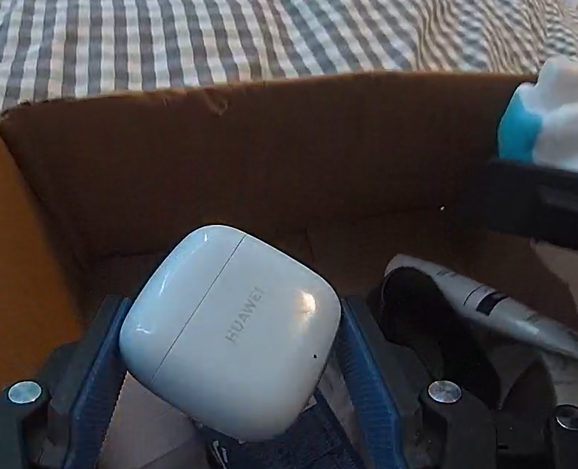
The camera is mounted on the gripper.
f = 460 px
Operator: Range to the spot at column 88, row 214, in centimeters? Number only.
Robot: 16.8
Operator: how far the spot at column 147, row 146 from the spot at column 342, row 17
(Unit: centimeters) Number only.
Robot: 25.6
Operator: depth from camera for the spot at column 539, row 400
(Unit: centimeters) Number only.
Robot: 13.8
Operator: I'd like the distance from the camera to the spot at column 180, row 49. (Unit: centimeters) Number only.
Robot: 29.2
